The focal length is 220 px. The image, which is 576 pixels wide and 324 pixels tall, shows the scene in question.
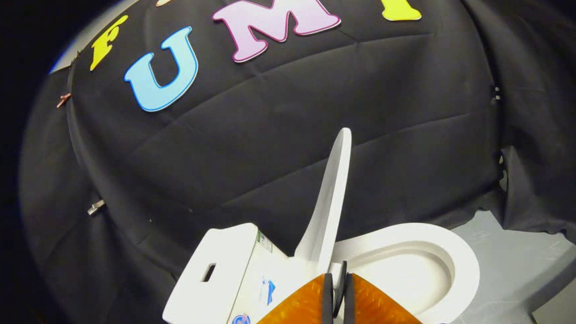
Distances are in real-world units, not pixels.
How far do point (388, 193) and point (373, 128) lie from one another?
0.970 ft

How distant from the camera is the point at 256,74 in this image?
64.9 centimetres

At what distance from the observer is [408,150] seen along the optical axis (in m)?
0.691

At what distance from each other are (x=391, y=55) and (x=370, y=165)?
0.453 m

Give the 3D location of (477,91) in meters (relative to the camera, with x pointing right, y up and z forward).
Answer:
(0.702, 0.364, 0.575)

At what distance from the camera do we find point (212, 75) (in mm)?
656

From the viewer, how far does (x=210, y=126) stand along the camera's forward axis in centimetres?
70.8

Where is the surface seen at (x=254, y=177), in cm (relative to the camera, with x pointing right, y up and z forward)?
(-11.8, -5.8, 75.5)

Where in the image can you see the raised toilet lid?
(329, 201)

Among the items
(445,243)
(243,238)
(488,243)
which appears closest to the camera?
(445,243)

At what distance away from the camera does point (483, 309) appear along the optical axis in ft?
1.119

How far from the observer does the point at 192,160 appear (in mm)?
743

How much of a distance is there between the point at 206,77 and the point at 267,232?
69.6 centimetres

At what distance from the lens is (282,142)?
0.714 meters

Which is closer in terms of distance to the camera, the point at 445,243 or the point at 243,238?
the point at 445,243

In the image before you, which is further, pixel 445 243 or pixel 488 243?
pixel 488 243

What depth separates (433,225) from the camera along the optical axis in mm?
462

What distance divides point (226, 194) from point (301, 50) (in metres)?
0.615
